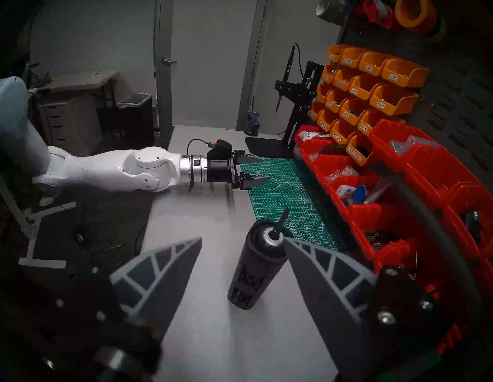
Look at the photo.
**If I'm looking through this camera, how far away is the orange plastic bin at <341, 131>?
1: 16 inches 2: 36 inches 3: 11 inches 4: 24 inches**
4

